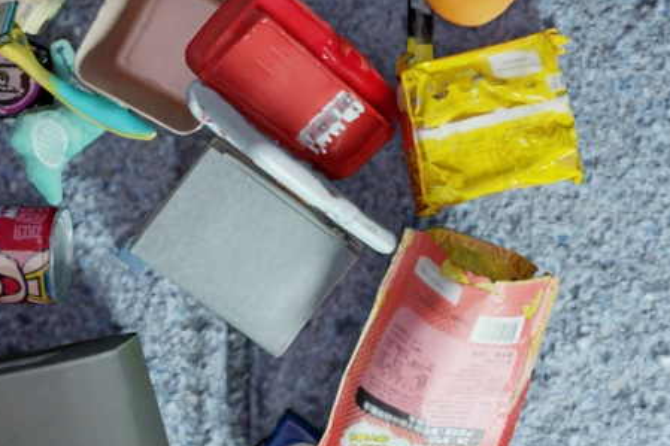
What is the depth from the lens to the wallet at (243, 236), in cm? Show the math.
Opposite edges: (167, 196), (320, 307)
Physical size across the line of sight: about 12.9 cm
Size in pixels = sqrt((320 - 167)^2 + (307 - 196)^2) = 189 px
Focal length: about 1370 px
Depth = focal length * physical size / size in pixels = 1370 * 12.9 / 189 = 93.5 cm
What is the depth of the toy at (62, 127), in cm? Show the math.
Opposite edges: (65, 41), (54, 206)
Physical size across the line of sight: about 11.1 cm
Size in pixels = sqrt((65 - 54)^2 + (206 - 41)^2) = 165 px
Depth = focal length * physical size / size in pixels = 1370 * 11.1 / 165 = 92.2 cm
